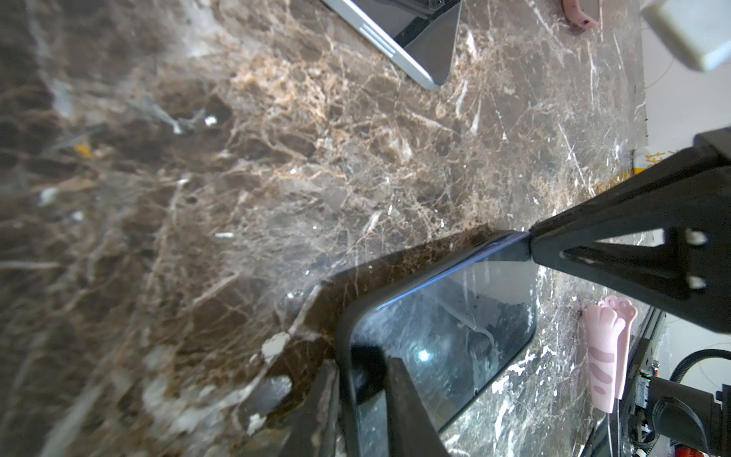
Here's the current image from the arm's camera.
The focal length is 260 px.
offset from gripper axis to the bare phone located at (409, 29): right by 2.3 cm, then up by 11.1 cm
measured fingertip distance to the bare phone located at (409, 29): 13.8 cm
